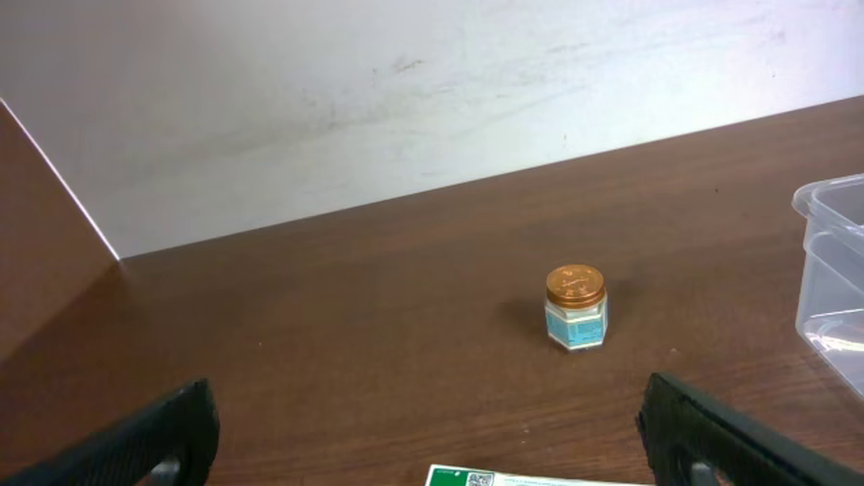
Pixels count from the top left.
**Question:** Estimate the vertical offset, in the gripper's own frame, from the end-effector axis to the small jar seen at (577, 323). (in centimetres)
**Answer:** Down: 11.0 cm

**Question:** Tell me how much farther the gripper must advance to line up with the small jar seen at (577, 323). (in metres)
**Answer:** Roughly 0.177 m

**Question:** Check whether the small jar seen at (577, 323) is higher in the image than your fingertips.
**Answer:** Yes

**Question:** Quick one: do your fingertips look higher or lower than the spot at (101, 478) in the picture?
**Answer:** Higher

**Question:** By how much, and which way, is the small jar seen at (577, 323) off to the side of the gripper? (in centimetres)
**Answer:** Right: 10.0 cm

